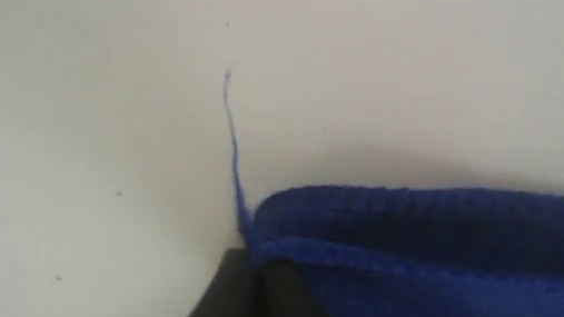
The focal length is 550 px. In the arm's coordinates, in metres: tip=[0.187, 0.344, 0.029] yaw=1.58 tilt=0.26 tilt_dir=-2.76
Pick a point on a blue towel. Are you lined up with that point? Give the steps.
Blue towel: pixel (458, 294)
Spot straight below the gripper: (260, 265)
Error right in the image ≈ 0.047 m
Error up in the image ≈ -0.001 m
Image right, in the arm's axes = (cos(yaw), sin(yaw)) = (cos(1.58), sin(1.58)) = (-0.009, 1.000)
Image up, in the arm's axes = (-sin(yaw), cos(yaw)) = (-1.000, -0.009)
Move = error right · image right + error up · image up = 0.047 · (-0.009, 1.000) + (-0.001) · (-1.000, -0.009) = (0.001, 0.047) m
New position = tip + move = (0.187, 0.344) + (0.001, 0.047) = (0.188, 0.391) m
Distance to move = √(0.001² + 0.047²) = 0.047 m
Lined up (within 0.02 m)? 0.047 ≥ 0.02, so no
